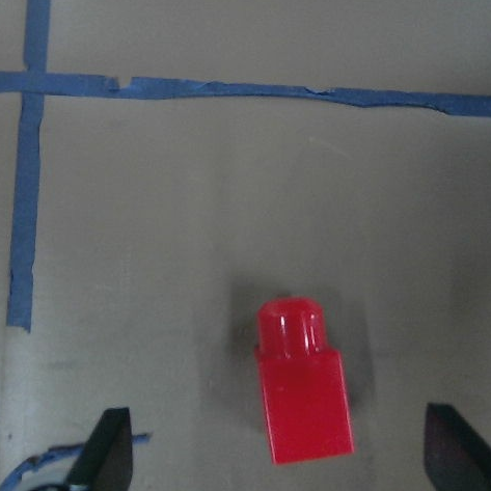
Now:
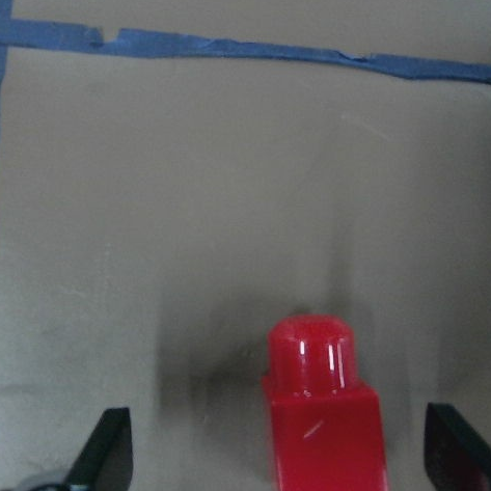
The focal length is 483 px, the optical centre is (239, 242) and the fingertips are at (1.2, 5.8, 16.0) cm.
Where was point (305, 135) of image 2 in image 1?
[281, 155]
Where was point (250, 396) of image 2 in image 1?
[246, 364]
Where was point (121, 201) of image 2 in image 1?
[138, 214]
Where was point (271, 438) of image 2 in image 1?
[261, 394]
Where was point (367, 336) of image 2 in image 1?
[336, 312]
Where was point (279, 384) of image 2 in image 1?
[266, 349]
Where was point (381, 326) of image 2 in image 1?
[346, 304]
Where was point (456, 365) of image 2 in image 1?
[408, 335]
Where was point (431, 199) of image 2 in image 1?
[383, 203]
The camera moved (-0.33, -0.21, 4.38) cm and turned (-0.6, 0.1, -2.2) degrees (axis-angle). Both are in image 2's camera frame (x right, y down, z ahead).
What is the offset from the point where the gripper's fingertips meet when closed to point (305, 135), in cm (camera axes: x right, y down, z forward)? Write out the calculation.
Same point in image 1: (281, 155)
Lens distortion: small
With the camera's turn undone = (281, 155) rotated by (0.6, -0.1, 2.2) degrees = (284, 151)
Disparity in x = 284 - 305 = -21 px
Pixels from centre = 284 - 239 = 45 px
Depth = (focal length * move right - pixels from centre * move ahead) / disparity = (483 * (-0.33) - 45 * 4.38) / (-21) = (-159.39 - 197.1) / (-21) = -356.49 / (-21) = 17.0 cm
Right of the camera = (x - centre x) * depth / focal length = (305 - 239) * 17.0 / 483 = 2.3 cm
Down from the camera = (y - centre y) * depth / focal length = (135 - 242) * 17.0 / 483 = -3.8 cm
Offset = (right, down, depth) - fingertips = (2.3, -3.8, 17.0) - (1.2, 5.8, 16.0) = (1.1, -9.6, 1.0) cm
Between the fingers? no
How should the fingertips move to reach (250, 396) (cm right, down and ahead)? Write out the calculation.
Same point in image 1: (246, 364)
Lens distortion: small
With the camera's turn undone = (246, 364) rotated by (0.6, -0.1, 2.2) degrees = (241, 359)
Disparity in y = 359 - 396 = -37 px
Pixels from centre = 359 - 242 = 117 px
Depth = (focal length * move down - pixels from centre * move ahead) / disparity = (483 * (-0.21) - 117 * 4.38) / (-37) = (-101.43 - 512.46) / (-37) = -613.89 / (-37) = 16.6 cm
Right of the camera = (x - centre x) * depth / focal length = (250 - 239) * 16.6 / 483 = 0.4 cm
Down from the camera = (y - centre y) * depth / focal length = (396 - 242) * 16.6 / 483 = 5.3 cm
Offset = (right, down, depth) - fingertips = (0.4, 5.3, 16.6) - (1.2, 5.8, 16.0) = (-0.8, -0.5, 0.6) cm
Between the fingers? maybe
